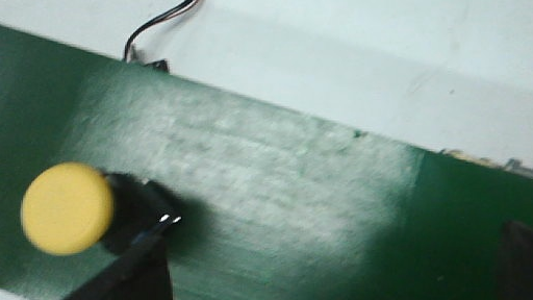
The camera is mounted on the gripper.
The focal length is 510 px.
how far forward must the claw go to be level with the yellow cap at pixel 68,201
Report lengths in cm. 8.7
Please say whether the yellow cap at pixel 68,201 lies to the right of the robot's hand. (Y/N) N
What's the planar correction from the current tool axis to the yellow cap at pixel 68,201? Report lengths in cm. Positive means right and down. -10.9, 3.0
